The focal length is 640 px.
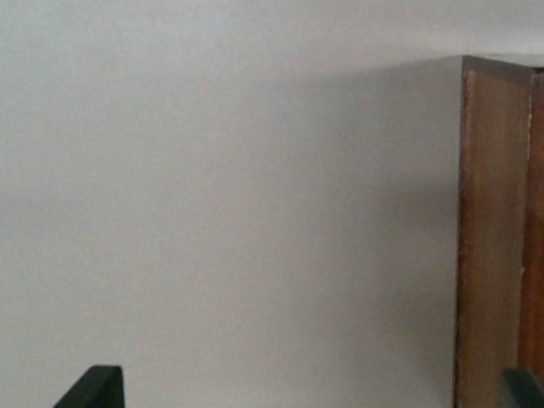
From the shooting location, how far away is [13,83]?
578mm

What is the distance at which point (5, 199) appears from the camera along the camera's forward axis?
607 mm

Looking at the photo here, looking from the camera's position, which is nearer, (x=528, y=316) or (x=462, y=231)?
(x=528, y=316)

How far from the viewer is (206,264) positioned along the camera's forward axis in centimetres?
60.0

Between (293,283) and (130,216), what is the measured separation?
0.159 m

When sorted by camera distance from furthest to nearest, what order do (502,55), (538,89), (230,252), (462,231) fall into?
(230,252) → (462,231) → (502,55) → (538,89)

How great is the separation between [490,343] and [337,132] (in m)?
0.219

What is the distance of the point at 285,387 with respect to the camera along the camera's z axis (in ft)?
2.043

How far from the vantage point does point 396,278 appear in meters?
0.581

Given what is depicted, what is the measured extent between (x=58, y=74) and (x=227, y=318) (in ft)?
0.869

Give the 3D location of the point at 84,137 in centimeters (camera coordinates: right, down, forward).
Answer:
(-16.4, -6.0, 58.3)

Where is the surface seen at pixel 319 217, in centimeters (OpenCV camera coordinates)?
(4.4, 1.2, 57.6)

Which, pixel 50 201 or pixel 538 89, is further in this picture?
pixel 50 201

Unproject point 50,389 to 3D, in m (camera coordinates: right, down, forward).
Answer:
(-0.210, 0.176, 0.652)

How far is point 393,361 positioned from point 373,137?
214 mm

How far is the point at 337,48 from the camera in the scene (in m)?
0.535

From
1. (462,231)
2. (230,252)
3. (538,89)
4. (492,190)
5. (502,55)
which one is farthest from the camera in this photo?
(230,252)

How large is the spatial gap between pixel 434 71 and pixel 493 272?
0.634 feet

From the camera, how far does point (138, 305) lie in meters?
0.618

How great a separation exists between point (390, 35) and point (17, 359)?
463 millimetres

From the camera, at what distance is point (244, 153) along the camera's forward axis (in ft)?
1.867

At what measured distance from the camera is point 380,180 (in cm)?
56.0

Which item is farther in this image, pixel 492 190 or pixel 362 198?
pixel 362 198
